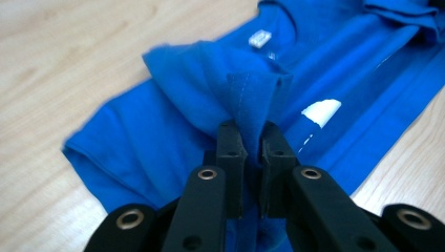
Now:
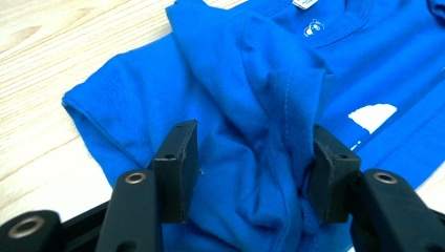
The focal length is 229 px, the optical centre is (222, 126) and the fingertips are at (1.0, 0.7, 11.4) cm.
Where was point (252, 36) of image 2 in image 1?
[212, 55]
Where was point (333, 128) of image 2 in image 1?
[289, 125]
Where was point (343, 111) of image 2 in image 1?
[298, 109]
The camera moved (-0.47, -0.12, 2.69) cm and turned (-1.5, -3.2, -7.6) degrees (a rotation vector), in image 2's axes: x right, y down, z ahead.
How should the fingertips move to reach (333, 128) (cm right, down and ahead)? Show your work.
Same point in image 1: (289, 125)
Lens distortion: small
Corrected for the turn = (289, 125) rotated by (1.5, 3.2, 7.6) degrees = (303, 129)
Parallax in x = 303 − 333 = -30 px
Pixels from centre = 303 − 222 = 81 px
Depth = (focal length × move right − pixels from centre × move ahead) ÷ parallax = (229 × (-0.47) − 81 × 2.69) ÷ (-30) = (-107.63 − 217.89) ÷ (-30) = -325.52 ÷ (-30) = 10.9 cm
Right of the camera = (x − centre x) × depth ÷ focal length = (333 − 222) × 10.9 ÷ 229 = 5.3 cm
Down from the camera = (y − centre y) × depth ÷ focal length = (128 − 126) × 10.9 ÷ 229 = 0.1 cm
From the fingertips = (right, down, depth) − fingertips = (5.3, 0.1, 10.9) − (1.0, 0.7, 11.4) = (4.3, -0.6, -0.5) cm
Between the fingers? maybe
